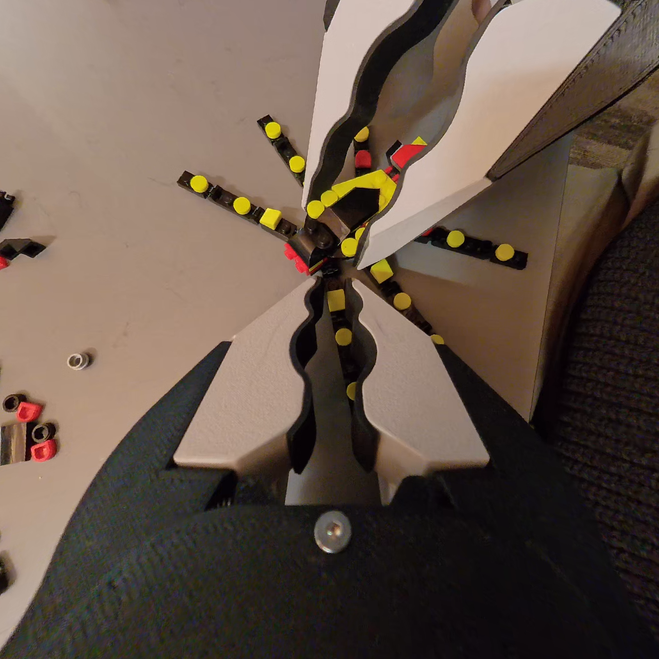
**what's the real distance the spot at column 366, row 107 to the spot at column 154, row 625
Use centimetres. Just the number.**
14.4

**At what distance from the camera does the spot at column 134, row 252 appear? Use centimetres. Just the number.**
15.9

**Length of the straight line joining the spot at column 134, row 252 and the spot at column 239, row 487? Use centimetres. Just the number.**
14.2

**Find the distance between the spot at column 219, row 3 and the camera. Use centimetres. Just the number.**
18.4

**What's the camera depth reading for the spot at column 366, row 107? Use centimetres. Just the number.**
11.2

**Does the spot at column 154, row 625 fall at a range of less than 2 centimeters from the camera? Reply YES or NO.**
NO.

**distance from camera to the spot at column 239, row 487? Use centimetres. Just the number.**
6.3

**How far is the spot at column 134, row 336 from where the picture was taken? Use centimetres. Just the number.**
15.2

